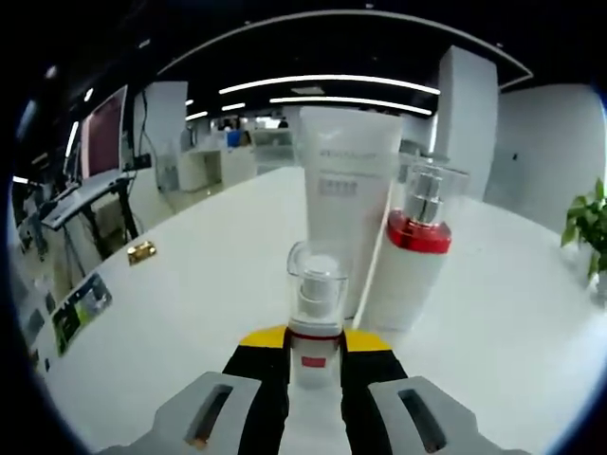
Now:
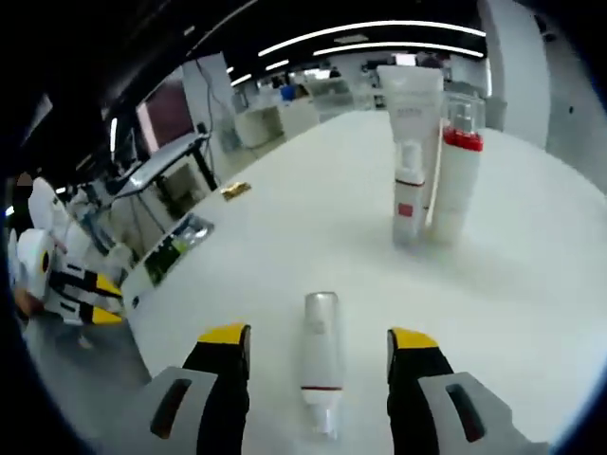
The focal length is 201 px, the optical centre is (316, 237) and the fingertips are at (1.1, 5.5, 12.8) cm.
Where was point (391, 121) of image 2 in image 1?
[307, 198]
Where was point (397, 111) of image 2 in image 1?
[320, 183]
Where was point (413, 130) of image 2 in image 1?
[343, 215]
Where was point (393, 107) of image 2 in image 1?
[313, 176]
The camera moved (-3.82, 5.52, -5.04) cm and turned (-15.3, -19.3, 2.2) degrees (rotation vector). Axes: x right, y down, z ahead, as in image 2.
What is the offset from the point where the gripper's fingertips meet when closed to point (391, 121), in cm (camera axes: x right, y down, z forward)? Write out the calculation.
In image 1: (307, 198)
Lens distortion: too large to triangulate
Depth by eye: about 15.9 cm
Right of the camera: about 7.1 cm
Down from the camera: about -11.0 cm
From the fingertips = (right, down, depth) - fingertips = (7.1, -11.0, 15.9) - (1.1, 5.5, 12.8) = (6.0, -16.5, 3.1) cm
If I closed now, would that point be between the fingertips? no
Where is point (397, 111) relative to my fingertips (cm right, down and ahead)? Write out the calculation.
In image 1: (320, 183)
Lens distortion: too large to triangulate
Depth by eye: about 14.5 cm
Right of the camera: about 7.4 cm
Down from the camera: about -11.4 cm
From the fingertips = (right, down, depth) - fingertips = (7.4, -11.4, 14.5) - (1.1, 5.5, 12.8) = (6.3, -16.9, 1.7) cm
If I closed now, would that point be between the fingertips? no
